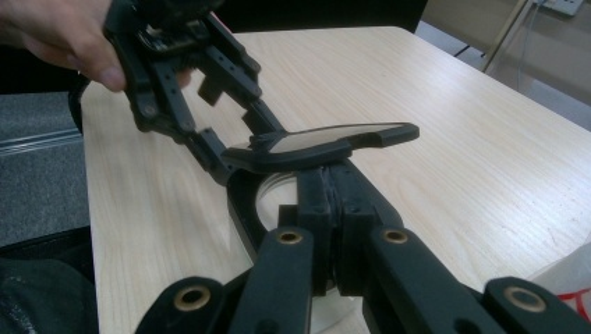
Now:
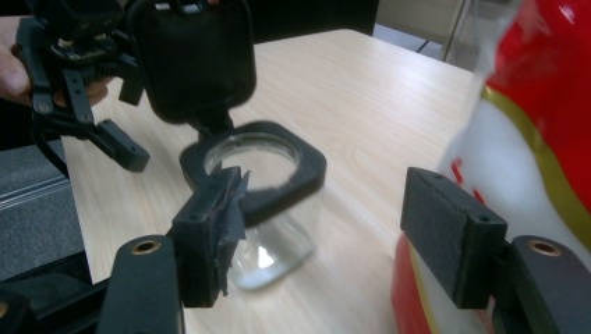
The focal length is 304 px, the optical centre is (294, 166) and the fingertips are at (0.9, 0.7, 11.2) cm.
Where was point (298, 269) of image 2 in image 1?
[333, 325]
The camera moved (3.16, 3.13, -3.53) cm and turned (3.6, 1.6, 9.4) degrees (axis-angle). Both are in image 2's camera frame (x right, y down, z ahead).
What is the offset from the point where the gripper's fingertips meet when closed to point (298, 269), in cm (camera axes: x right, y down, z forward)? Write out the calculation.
Match in image 1: (333, 325)
Lens distortion: small
Corrected for the turn = (333, 325) rotated by (-3.6, -1.6, -9.4) degrees = (353, 341)
Disparity in y = 341 − 269 = 72 px
Pixels from centre = 341 − 166 = 175 px
Depth = (focal length × move down − pixels from centre × move ahead) ÷ disparity = (304 × 3.13 − 175 × (-3.53)) ÷ 72 = (951.52 − (-617.75)) ÷ 72 = 1569.27 ÷ 72 = 21.8 cm
Right of the camera = (x − centre x) × depth ÷ focal length = (298 − 294) × 21.8 ÷ 304 = 0.3 cm
Down from the camera = (y − centre y) × depth ÷ focal length = (269 − 166) × 21.8 ÷ 304 = 7.4 cm
Offset = (right, down, depth) − fingertips = (0.3, 7.4, 21.8) − (0.9, 0.7, 11.2) = (-0.6, 6.7, 10.6) cm
Would the fingertips close on that exact spot? no
